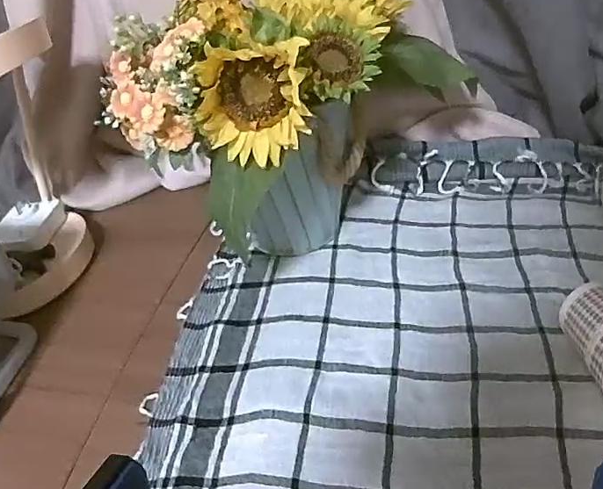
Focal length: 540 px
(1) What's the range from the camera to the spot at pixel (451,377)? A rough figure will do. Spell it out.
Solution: fifteen inches
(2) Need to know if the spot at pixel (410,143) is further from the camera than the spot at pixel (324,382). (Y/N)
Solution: Y
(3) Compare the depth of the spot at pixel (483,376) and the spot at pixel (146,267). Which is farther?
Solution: the spot at pixel (146,267)
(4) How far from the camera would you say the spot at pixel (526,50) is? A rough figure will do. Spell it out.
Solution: twenty-one inches
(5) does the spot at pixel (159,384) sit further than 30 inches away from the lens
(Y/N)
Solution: N
